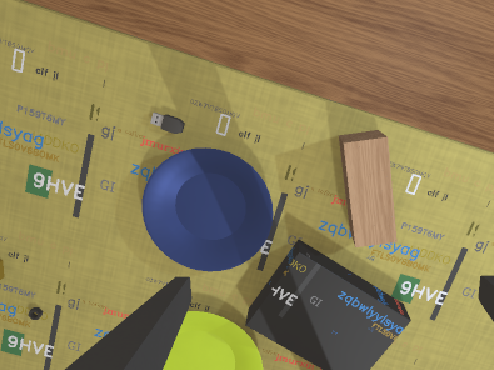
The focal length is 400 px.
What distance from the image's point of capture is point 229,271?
1.576ft

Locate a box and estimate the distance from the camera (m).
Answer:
(327,314), 0.442 m

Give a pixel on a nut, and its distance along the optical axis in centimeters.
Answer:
(34, 315), 52.4 centimeters

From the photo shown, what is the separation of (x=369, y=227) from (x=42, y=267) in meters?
0.382

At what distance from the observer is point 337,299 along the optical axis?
1.429ft

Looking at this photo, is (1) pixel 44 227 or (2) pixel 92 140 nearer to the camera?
(2) pixel 92 140

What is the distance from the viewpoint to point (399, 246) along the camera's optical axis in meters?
0.446

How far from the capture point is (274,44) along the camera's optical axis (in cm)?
99.5

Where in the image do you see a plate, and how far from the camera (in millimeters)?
(206, 209), 457 millimeters

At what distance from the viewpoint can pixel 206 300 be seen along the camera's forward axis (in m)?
0.495

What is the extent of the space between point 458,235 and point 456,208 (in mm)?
34

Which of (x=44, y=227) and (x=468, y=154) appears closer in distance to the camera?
(x=468, y=154)

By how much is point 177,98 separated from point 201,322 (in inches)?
10.28

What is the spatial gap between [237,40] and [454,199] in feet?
2.427

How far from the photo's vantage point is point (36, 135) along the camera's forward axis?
461mm

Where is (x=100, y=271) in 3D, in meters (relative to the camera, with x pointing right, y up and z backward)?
(-0.170, -0.102, -0.500)

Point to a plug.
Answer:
[168, 123]

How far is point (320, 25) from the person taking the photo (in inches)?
38.12

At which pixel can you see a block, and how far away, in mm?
(367, 187), 384 mm

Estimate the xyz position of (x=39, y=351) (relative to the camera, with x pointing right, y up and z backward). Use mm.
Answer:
(-255, -208, -542)

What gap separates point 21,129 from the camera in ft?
1.512
